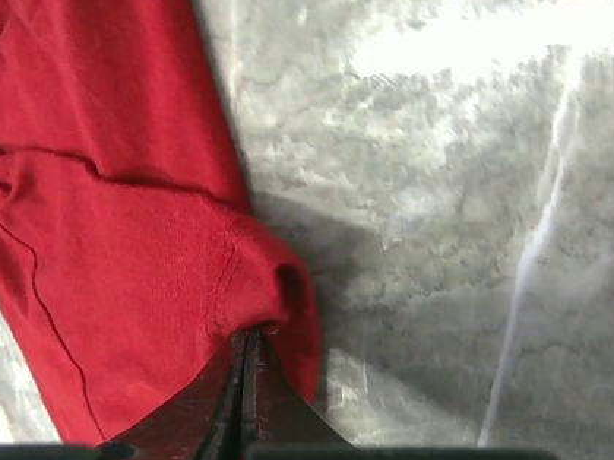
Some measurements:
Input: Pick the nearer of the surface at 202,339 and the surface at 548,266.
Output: The surface at 548,266 is the nearer one.
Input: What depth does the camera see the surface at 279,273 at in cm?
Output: I'd estimate 13.7 centimeters.
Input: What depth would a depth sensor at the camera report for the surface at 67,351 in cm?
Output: Roughly 25.7 centimeters from the viewpoint.
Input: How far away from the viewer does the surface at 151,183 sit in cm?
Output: 16.7 centimeters, roughly.
